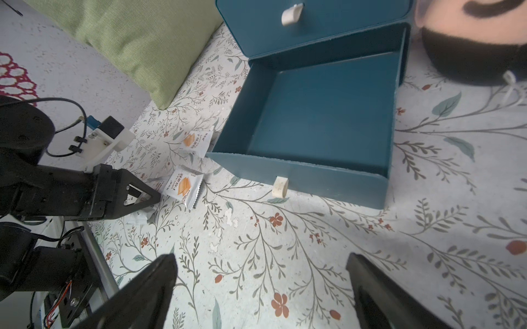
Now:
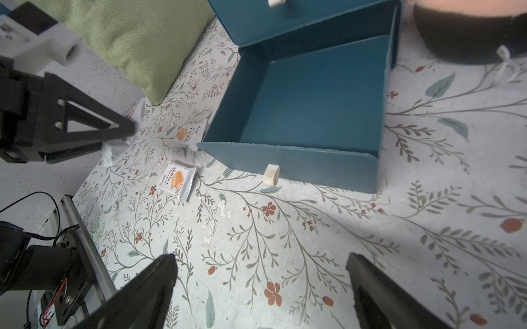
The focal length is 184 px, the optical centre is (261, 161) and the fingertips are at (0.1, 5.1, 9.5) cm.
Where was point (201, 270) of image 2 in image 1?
[207, 277]
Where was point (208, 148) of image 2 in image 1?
[217, 158]
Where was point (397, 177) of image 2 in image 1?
[404, 194]
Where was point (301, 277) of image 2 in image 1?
[308, 290]
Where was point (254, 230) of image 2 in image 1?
[261, 240]
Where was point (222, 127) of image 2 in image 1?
[231, 137]
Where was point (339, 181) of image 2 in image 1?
[347, 196]
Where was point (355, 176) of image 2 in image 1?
[364, 193]
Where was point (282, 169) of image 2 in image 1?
[290, 181]
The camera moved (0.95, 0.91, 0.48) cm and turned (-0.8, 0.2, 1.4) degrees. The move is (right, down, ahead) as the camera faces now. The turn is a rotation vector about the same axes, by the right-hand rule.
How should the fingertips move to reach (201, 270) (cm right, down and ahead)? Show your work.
Match in image 1: (207, 277)
Lens distortion: small
With the camera's turn undone = (207, 277) rotated by (0.8, -0.2, -1.4) degrees = (210, 275)
Shift in x = 210 − 201 = 9 px, too small to triangulate
Depth ≈ 21.8 cm
Right of the camera ≈ -7.1 cm
Down from the camera ≈ 12.0 cm
From the fingertips = (right, down, depth) − fingertips = (-7.1, 12.0, 21.8) − (0.1, 5.1, 9.5) = (-7.2, 6.9, 12.3) cm
Between the fingers? no
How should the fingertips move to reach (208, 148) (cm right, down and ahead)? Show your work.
Match in image 1: (217, 158)
Lens distortion: small
With the camera's turn undone = (217, 158) rotated by (0.8, -0.2, -1.4) degrees = (216, 157)
Shift in y = 157 − 148 = 9 px, too small to triangulate
Depth ≈ 21.7 cm
Right of the camera = (x − centre x) × depth / focal length = (208 − 261) × 21.7 / 184 = -6.3 cm
Down from the camera = (y − centre y) × depth / focal length = (148 − 161) × 21.7 / 184 = -1.5 cm
From the fingertips = (right, down, depth) − fingertips = (-6.3, -1.5, 21.7) − (0.1, 5.1, 9.5) = (-6.4, -6.6, 12.2) cm
Between the fingers? no
